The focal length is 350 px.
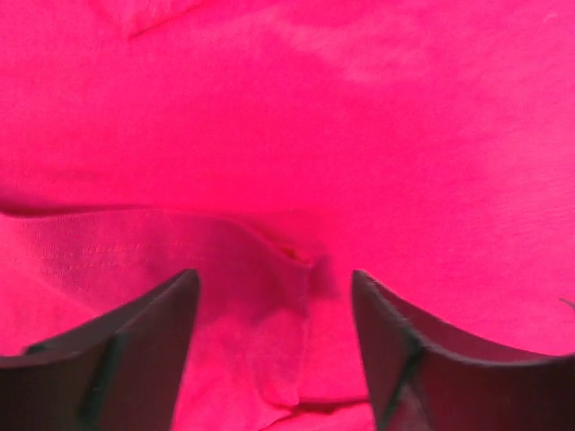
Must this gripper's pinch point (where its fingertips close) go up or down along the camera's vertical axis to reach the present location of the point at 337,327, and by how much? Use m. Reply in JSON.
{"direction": "down", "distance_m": 0.032}

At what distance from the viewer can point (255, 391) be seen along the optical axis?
18.5 centimetres

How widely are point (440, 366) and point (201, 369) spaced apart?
148mm

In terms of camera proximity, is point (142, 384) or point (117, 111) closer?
point (142, 384)

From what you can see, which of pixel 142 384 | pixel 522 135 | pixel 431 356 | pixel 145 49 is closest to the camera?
pixel 431 356

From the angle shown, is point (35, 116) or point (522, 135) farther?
point (522, 135)

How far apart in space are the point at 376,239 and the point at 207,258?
82 mm

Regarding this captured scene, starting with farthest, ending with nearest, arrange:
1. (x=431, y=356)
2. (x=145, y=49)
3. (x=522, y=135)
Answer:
(x=522, y=135), (x=145, y=49), (x=431, y=356)

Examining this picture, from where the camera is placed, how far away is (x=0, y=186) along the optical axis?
14.9 centimetres

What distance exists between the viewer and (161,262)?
163 mm

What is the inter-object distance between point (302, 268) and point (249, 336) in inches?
1.74

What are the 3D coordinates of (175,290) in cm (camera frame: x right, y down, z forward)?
(-3.9, 2.4, 11.7)

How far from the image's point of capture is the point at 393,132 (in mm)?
162

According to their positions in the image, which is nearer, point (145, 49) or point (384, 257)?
point (145, 49)

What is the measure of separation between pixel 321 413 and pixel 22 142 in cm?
19.7

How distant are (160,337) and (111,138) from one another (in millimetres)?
94

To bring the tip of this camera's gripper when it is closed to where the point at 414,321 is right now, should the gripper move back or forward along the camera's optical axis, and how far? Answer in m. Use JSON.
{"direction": "back", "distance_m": 0.059}

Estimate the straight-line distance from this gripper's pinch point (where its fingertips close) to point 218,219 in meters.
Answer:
0.039

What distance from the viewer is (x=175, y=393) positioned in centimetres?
11.6

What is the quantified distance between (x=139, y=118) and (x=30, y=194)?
5.9 cm

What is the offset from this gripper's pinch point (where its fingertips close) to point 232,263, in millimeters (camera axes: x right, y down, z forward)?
(-21, -3, 20)

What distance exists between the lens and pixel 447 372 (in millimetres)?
59

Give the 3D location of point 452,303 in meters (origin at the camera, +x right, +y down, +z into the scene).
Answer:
(0.084, 0.045, 0.185)

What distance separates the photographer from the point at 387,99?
15.8cm

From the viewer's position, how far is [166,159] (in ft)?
0.508

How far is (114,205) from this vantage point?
0.157m

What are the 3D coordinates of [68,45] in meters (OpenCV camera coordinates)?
(-0.092, -0.071, 0.142)
